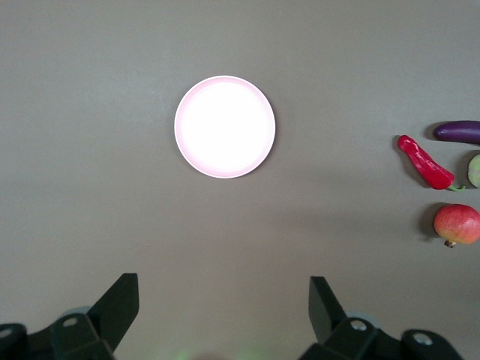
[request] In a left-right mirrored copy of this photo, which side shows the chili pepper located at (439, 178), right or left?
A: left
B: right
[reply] A
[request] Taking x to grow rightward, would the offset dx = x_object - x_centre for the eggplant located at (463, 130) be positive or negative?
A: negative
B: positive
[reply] B
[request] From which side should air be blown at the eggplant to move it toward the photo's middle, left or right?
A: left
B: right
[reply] B
